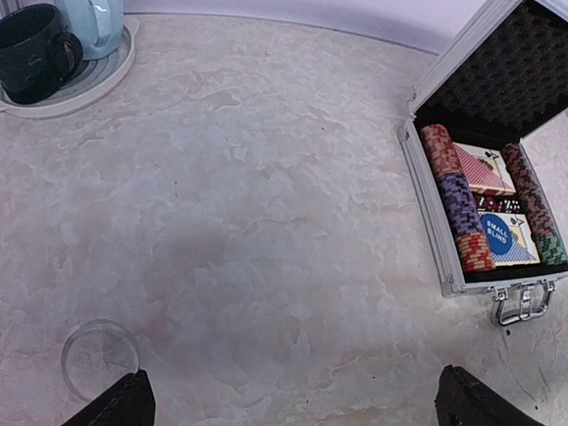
From the lens, the spot at (6, 106) is about 27.9cm away.
The camera sees the spot at (518, 382) at a depth of 27.3cm.
The spot at (236, 221) sits 30.1cm from the camera.
The camera sees the spot at (99, 309) at a depth of 23.8cm.
Measured from the camera, the spot at (494, 118) is 39.0cm away.
Between the spot at (311, 159) and the spot at (204, 383), the one that lies farther from the camera is the spot at (311, 159).
The spot at (6, 106) and the spot at (518, 382) sit about 62.0cm from each other.
